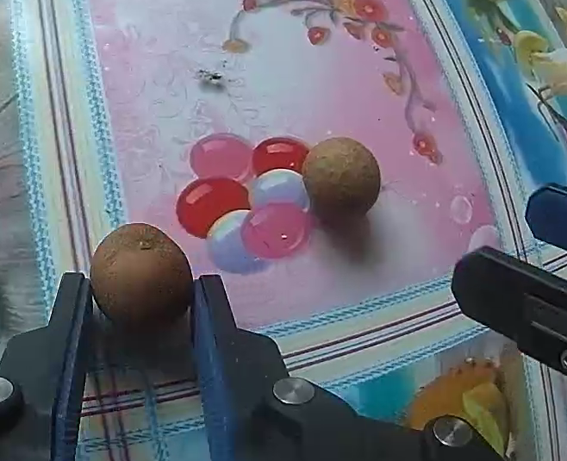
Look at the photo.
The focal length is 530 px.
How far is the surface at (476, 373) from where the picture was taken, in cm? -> approx. 16.8 centimetres
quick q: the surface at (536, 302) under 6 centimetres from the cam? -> no
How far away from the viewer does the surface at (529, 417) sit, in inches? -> approx. 6.8 inches
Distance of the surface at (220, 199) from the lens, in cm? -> approx. 14.6 centimetres
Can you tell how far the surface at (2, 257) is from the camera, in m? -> approx. 0.120 metres
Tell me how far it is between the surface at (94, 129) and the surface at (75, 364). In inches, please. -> approx. 2.9 inches
